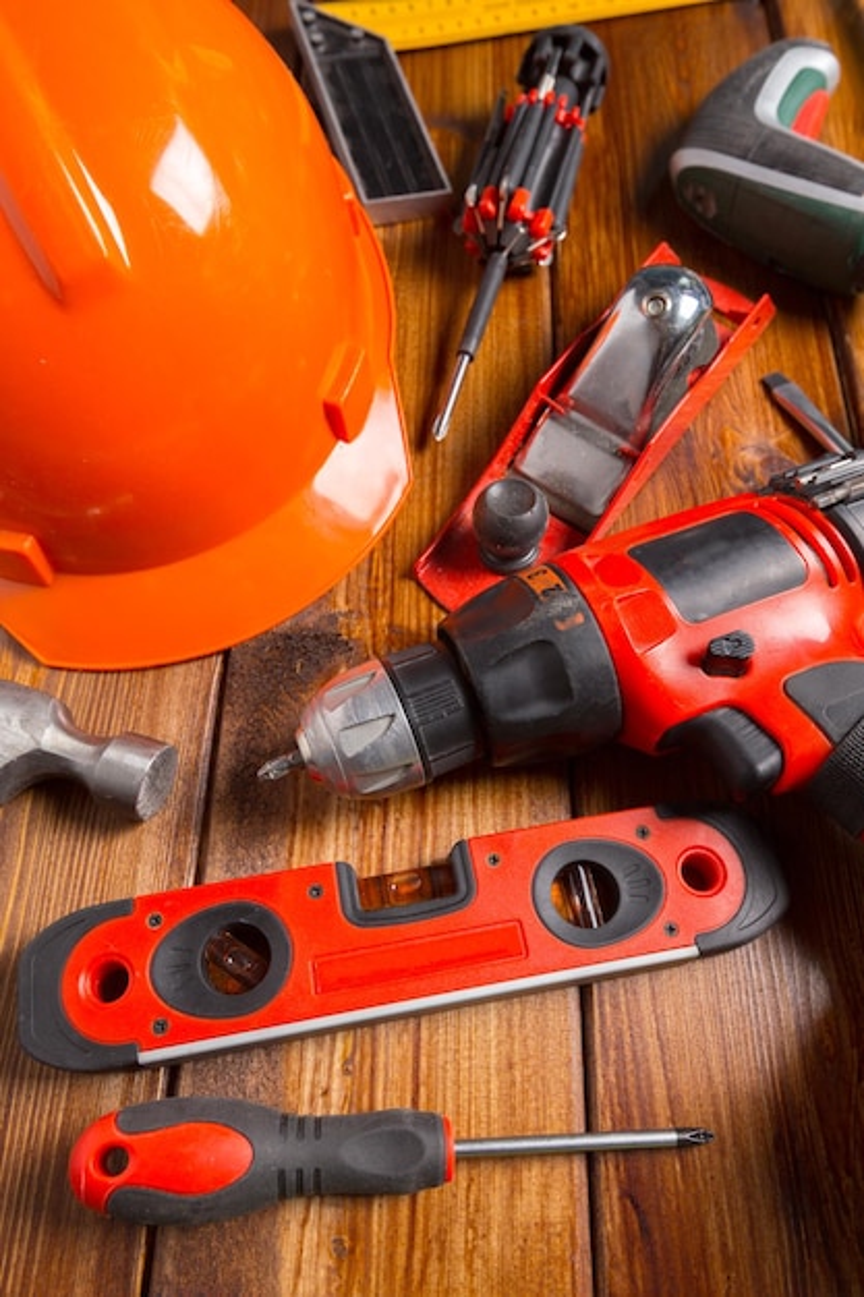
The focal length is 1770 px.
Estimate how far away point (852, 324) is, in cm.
63.8
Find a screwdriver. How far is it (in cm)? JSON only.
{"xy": [286, 1159], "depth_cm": 49.4}
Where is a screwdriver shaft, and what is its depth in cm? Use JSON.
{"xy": [581, 1142], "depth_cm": 50.9}
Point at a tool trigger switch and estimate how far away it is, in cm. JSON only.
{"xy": [732, 746], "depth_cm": 51.8}
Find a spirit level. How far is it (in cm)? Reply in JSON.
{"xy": [392, 939], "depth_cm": 52.7}
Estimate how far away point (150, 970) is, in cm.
52.5
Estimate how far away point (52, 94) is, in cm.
48.1
